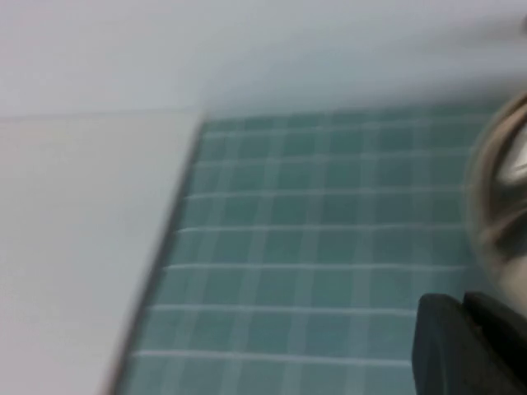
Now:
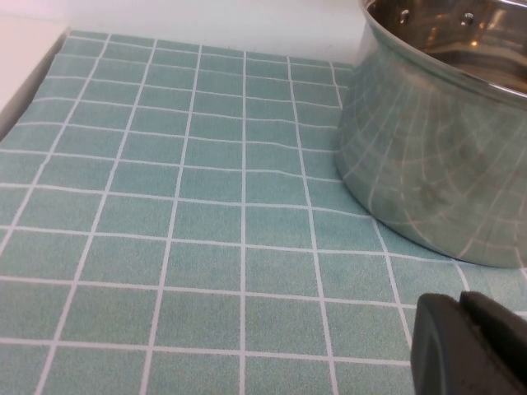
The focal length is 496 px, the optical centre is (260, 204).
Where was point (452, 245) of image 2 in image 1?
out of view
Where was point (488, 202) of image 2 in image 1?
out of view
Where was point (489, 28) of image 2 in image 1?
out of view
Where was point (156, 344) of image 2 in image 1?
out of view
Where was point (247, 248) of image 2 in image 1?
out of view
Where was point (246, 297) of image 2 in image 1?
out of view
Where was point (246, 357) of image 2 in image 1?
out of view
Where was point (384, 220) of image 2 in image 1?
out of view
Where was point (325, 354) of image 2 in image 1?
out of view
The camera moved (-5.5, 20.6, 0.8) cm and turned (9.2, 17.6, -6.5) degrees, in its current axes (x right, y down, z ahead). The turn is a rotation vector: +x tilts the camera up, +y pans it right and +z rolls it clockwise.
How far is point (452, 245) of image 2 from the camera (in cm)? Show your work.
In image 1: out of view, so can't triangulate
Depth by eye ≈ 34.6 cm
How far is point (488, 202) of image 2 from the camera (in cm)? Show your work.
In image 1: out of view, so can't triangulate
Depth by eye ≈ 31.4 cm
